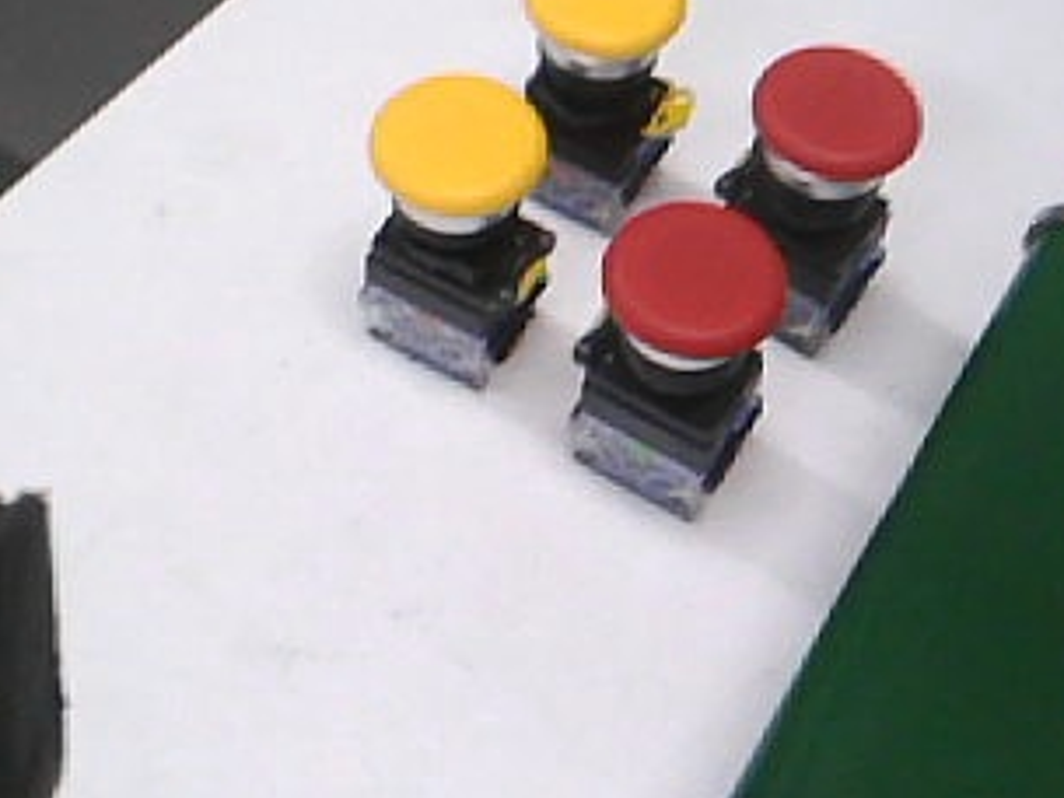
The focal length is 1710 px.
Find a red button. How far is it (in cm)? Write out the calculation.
Position in the image: (694, 271)
Edge pixels: (603, 281), (785, 281)
Size in pixels = 785 - 603 = 182 px
Real size ≈ 3.7 cm
Distance from the camera = focal length · real size / size in pixels = 1710 · 3.7 / 182 = 34.8 cm
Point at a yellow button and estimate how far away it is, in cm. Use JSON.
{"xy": [607, 1], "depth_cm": 39.1}
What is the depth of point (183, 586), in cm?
37.5
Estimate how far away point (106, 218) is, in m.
0.432
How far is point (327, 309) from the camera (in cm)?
42.1
